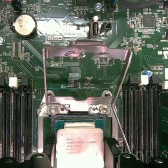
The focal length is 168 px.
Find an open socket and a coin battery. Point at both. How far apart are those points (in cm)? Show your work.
Open socket: at (67, 117), depth: about 15.6 cm
Coin battery: at (24, 25), depth: about 15.7 cm
Difference across the image: about 9.5 cm
Depth difference = 15.7 - 15.6 = 0.1 cm
Distance = sqrt(difference across the image^2 + depth difference^2) = sqrt(9.5^2 + 0.1^2) = 9.5 cm
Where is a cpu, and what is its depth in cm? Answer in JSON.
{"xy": [78, 153], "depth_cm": 15.0}
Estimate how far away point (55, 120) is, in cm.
15.5
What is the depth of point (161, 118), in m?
0.155
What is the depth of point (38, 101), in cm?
16.0
